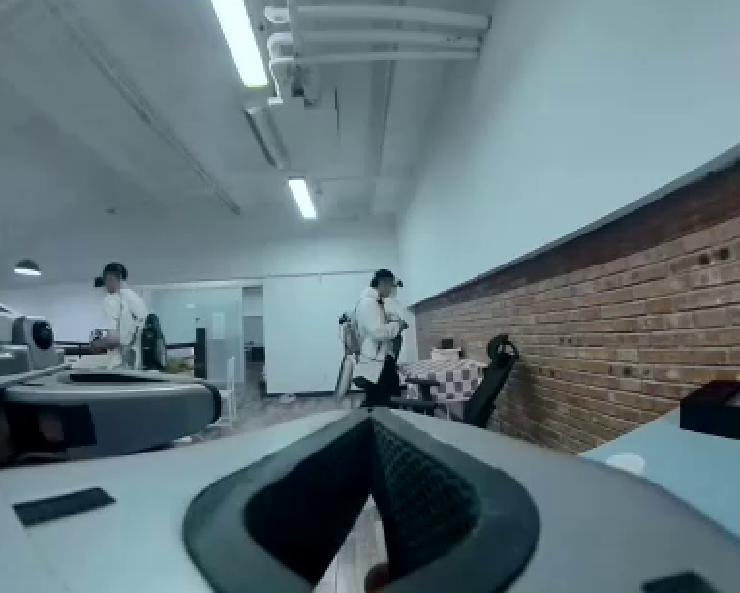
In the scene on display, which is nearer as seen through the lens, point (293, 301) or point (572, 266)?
point (572, 266)

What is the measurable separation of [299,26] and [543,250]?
5.858 ft

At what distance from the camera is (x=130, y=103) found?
1930 mm

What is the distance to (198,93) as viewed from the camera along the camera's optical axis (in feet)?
6.906

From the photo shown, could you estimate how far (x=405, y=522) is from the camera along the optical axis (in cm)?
8.2

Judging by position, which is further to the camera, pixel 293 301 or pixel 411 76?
pixel 293 301

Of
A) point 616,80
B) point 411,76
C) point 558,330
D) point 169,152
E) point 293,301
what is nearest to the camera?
point 616,80

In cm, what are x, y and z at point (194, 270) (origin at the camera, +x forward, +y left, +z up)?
(469.8, 307.8, 40.8)

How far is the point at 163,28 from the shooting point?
136.8 cm

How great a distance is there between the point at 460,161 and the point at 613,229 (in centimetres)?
136.4

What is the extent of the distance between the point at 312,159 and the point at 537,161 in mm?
2211

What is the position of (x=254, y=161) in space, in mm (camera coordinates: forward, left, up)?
(3357, 1487, 1694)

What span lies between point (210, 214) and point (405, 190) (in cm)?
350.8

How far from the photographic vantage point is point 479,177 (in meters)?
1.760

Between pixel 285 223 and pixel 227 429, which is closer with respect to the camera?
pixel 227 429

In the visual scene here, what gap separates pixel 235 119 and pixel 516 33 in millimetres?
2666

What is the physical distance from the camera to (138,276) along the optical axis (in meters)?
4.582

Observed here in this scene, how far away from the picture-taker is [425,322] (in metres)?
4.135

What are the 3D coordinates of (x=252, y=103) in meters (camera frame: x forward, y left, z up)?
(1.848, 0.900, 1.437)

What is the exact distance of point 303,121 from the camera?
2.101 meters

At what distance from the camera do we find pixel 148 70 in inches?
67.30

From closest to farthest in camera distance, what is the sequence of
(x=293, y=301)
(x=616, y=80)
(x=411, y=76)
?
(x=616, y=80) < (x=411, y=76) < (x=293, y=301)

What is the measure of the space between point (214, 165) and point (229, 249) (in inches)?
68.35
